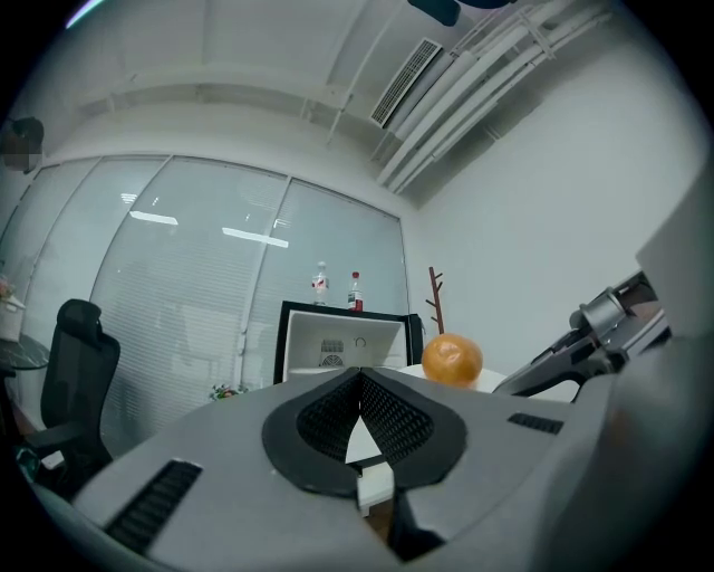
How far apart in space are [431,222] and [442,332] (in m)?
1.088

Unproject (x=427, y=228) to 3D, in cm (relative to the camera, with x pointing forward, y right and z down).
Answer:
(158.8, 70.7, -57.9)

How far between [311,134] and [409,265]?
5.821ft

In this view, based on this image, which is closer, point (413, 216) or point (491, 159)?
point (491, 159)

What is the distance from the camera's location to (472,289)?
107.6cm

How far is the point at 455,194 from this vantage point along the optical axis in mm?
1302

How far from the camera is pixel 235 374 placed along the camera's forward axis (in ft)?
2.141

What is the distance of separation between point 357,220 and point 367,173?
2.374 ft

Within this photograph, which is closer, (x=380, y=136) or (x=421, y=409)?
(x=421, y=409)

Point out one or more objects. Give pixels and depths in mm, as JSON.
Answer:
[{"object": "bun", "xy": [453, 359], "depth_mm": 159}]

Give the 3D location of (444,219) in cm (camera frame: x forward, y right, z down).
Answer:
(139.9, 79.9, -61.0)

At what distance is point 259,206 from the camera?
0.984 m

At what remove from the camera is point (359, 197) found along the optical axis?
1.416 metres

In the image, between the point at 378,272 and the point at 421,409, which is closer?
the point at 421,409

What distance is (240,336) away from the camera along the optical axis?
28.50 inches

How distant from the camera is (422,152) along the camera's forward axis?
1.233m

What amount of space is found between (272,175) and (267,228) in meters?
0.523

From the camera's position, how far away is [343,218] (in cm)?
127.2
